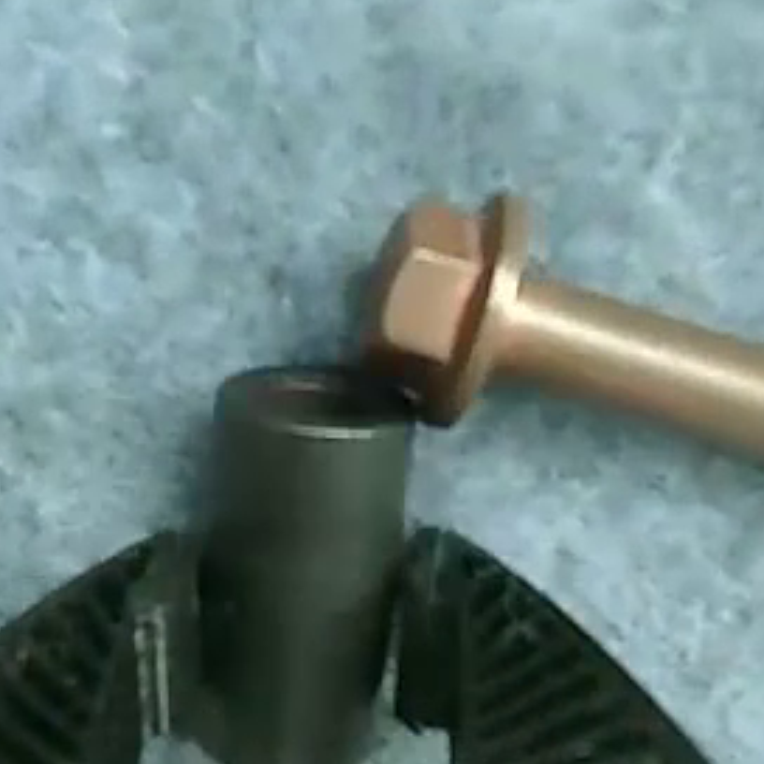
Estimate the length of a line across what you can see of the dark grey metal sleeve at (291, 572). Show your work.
True span ≈ 1.8 cm
Edges: (197, 566), (396, 580)
Span in the image = √((396 − 197)² + (580 − 566)²) = 199 px
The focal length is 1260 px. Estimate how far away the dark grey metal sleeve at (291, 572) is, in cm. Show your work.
Depth = focal length × true span / span in the image = 1260 × 1.8 / 199 = 11.4 cm
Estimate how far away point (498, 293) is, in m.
0.10
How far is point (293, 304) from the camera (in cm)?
11.8
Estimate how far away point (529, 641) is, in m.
0.10
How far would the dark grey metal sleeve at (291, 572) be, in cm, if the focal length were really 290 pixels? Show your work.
Depth = focal length × true span / span in the image = 290 × 1.8 / 199 = 2.6 cm
